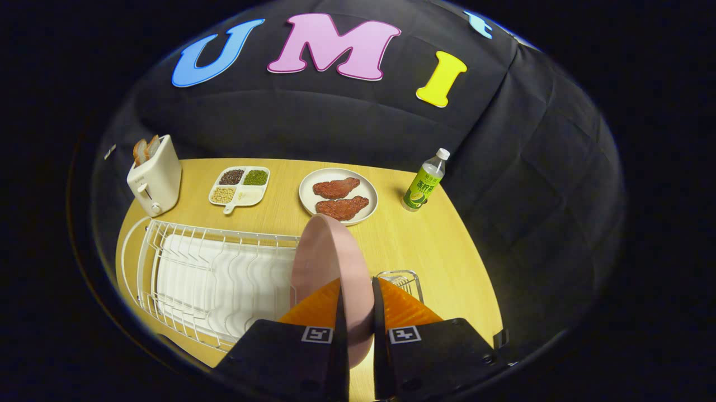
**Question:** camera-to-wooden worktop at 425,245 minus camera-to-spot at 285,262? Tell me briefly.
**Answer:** by 125 mm

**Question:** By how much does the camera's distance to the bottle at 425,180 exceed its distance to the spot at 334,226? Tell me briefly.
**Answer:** Something like 277 mm.

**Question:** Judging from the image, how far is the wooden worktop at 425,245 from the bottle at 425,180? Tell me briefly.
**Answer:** Approximately 185 mm.

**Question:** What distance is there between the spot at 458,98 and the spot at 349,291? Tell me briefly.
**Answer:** Roughly 819 mm in a straight line.

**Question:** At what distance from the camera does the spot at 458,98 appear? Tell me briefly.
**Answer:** The spot at 458,98 sits about 534 mm away.

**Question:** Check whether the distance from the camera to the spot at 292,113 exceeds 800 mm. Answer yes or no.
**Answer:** No.

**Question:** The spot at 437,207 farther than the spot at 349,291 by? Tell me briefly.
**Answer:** It's 443 mm deeper.

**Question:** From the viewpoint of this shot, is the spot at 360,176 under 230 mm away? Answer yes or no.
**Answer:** No.

